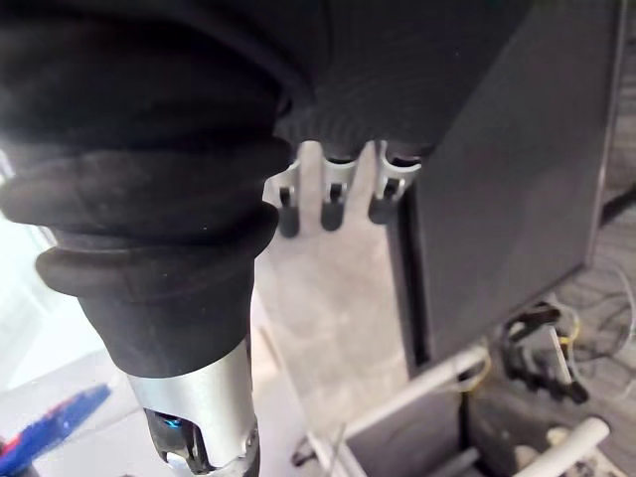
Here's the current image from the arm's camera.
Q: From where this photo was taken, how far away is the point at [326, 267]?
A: Its depth is about 0.247 m.
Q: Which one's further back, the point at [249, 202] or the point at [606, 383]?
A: The point at [606, 383] is further away.
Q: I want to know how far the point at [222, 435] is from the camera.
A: Roughly 0.090 m.
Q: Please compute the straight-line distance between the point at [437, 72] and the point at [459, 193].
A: About 0.253 m apart.
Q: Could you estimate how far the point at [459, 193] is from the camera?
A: Somewhere near 0.284 m.
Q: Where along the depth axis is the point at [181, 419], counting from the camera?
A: Somewhere near 0.083 m.
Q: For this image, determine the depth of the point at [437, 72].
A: Looks like 0.061 m.
